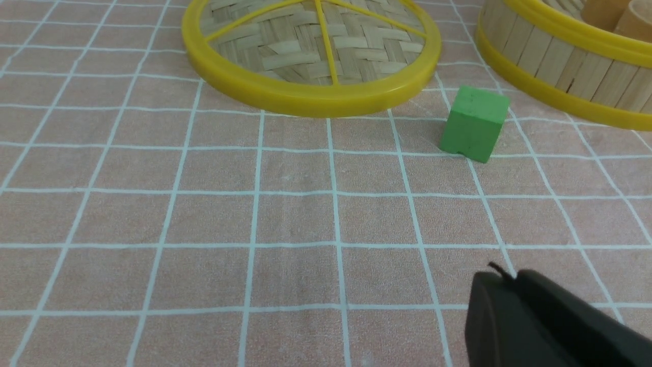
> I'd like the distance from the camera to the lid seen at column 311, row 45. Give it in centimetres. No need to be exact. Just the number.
35
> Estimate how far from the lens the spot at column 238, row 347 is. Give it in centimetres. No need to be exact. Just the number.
21
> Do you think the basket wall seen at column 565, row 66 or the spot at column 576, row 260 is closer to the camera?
spot at column 576, row 260
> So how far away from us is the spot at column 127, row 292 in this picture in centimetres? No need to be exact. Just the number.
23
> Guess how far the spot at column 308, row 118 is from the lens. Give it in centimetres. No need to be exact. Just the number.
34
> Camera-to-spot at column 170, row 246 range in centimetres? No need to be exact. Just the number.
25
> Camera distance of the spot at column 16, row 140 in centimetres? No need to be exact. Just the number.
29
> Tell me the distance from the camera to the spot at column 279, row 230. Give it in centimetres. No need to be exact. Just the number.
26
